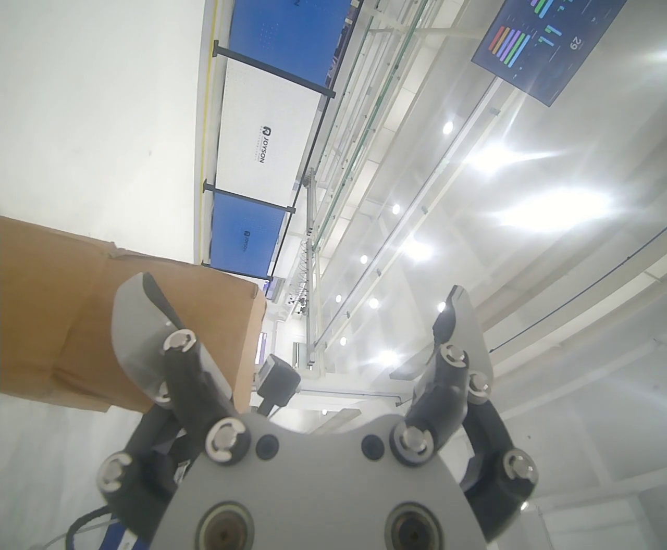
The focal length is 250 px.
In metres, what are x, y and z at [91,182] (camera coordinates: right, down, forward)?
(-0.208, -0.082, 0.210)

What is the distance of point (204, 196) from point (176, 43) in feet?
10.982

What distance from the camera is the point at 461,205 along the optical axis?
4438 millimetres

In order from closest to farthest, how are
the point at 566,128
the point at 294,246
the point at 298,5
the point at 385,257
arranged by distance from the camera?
the point at 298,5 → the point at 566,128 → the point at 385,257 → the point at 294,246

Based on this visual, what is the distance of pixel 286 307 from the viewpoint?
7126 millimetres

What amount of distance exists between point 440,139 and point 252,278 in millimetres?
4145

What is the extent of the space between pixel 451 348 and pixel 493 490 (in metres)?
0.040

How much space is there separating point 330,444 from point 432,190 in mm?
5204

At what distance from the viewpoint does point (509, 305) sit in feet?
14.704

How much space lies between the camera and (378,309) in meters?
6.248

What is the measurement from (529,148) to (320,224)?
4563 mm

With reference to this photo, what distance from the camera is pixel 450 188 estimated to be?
4.463 metres

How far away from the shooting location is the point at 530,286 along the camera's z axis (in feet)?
13.629

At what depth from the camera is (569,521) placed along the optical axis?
11.857 feet

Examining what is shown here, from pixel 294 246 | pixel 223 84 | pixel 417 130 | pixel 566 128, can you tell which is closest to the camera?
pixel 223 84

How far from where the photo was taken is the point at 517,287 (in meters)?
4.308

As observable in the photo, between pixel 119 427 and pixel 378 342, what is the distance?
21.661 feet

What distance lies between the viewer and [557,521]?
3.744 metres

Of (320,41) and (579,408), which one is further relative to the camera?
(579,408)

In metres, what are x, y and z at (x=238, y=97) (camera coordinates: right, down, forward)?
(-0.883, -1.838, 2.513)

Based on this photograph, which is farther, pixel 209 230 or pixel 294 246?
pixel 294 246

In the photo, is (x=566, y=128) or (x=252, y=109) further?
(x=566, y=128)

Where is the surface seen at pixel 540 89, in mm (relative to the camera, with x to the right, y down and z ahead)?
(2107, -1804, 2212)
